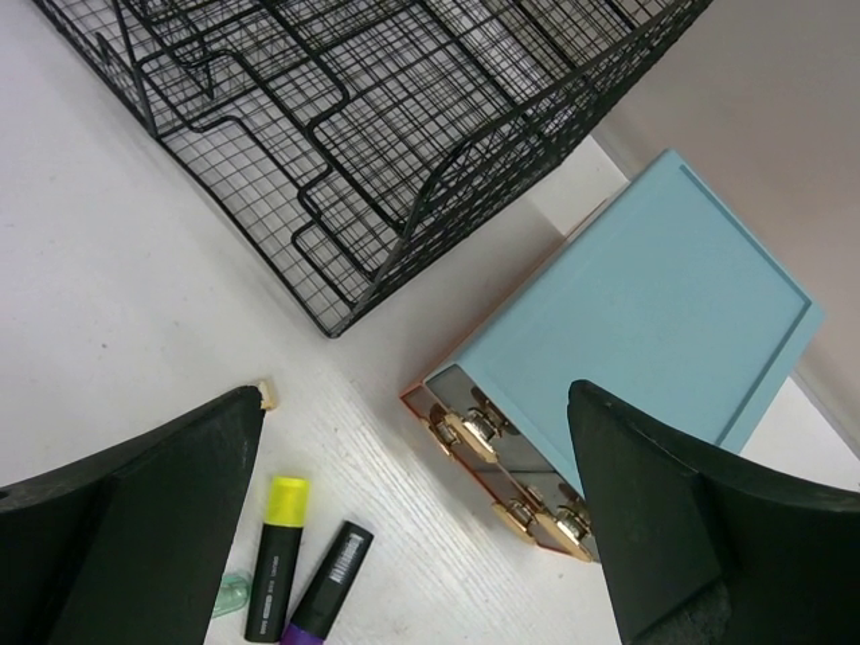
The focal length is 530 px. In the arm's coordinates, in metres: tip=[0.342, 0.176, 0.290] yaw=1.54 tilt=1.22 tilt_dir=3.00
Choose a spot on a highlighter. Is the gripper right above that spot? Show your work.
Highlighter: at (288, 497)
Where the gripper would land: (321, 467)
Offset right in the picture ≈ -0.023 m
Offset up in the picture ≈ -0.022 m
Picture right, in the arm's axes = (cos(yaw), sin(yaw)) = (cos(1.54), sin(1.54)) = (0.031, 1.000)
Picture up, in the arm's axes = (-sin(yaw), cos(yaw)) = (-1.000, 0.031)
Move = offset right × picture right + offset up × picture up = -0.023 × (0.031, 1.000) + (-0.022) × (-1.000, 0.031) = (0.021, -0.024) m
Target = tip + move = (0.342, 0.176) + (0.021, -0.024) = (0.363, 0.152) m
Distance to move = √(0.021² + (-0.024)²) = 0.032 m
Lined up (within 0.02 m)? 0.032 ≥ 0.02, so no
